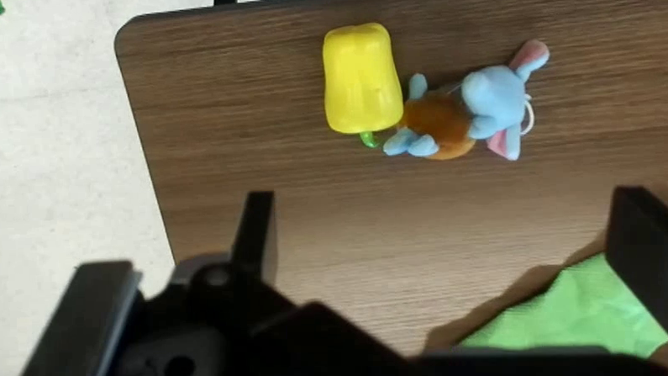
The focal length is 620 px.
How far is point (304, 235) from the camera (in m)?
0.42
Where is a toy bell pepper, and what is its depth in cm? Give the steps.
Pixel: (365, 104)
Opposite edges: (325, 91), (399, 81)
Apparent size = √((399 - 325)² + (91 - 81)²) = 75 px
True size ≈ 3.7 cm
Depth = focal length × true size / apparent size = 620 × 3.7 / 75 = 30.6 cm
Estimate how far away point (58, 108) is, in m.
1.12
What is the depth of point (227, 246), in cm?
42.7
